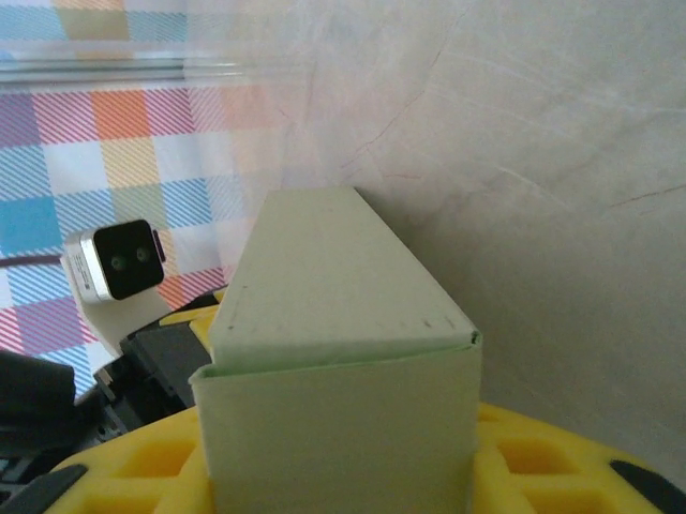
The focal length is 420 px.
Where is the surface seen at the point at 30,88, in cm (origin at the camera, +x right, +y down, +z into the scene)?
(-51.7, -28.6, 70.1)

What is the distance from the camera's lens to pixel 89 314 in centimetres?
24.3

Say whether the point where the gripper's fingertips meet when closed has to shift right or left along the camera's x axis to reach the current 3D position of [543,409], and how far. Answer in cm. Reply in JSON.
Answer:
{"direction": "right", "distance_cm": 5.6}

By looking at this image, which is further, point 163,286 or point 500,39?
point 163,286

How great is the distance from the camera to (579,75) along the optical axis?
0.089m

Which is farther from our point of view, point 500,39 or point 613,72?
point 500,39

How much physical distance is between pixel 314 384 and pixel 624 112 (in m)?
0.079

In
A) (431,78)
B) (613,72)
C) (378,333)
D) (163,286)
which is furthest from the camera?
(163,286)

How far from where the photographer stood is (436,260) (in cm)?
15.0

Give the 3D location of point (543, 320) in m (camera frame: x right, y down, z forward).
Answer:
(0.054, 0.016, 0.110)

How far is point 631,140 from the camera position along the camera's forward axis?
82 millimetres

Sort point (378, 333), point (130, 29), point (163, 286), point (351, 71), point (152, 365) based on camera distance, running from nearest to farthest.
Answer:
point (378, 333) → point (351, 71) → point (152, 365) → point (130, 29) → point (163, 286)

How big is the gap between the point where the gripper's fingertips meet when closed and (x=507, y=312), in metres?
0.059

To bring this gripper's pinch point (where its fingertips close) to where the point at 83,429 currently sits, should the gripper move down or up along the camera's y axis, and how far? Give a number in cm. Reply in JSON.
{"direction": "down", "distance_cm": 7.2}

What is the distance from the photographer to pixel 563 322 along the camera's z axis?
0.105 meters

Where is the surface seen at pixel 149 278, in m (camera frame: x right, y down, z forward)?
(-0.113, 0.012, 0.253)

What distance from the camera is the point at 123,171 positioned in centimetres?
75.7

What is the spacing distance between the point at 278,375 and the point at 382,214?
128 mm

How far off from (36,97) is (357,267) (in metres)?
0.852

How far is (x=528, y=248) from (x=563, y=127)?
31 mm

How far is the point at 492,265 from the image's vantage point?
12.4 centimetres

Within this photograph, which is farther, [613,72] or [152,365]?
[152,365]

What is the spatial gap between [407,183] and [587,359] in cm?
8.4

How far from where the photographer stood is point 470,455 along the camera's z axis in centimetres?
6.6

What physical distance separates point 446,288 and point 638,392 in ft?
0.216

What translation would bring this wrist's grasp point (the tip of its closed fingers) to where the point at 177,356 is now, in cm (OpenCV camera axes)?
(-7.7, 1.1, 10.6)

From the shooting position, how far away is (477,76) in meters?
0.115
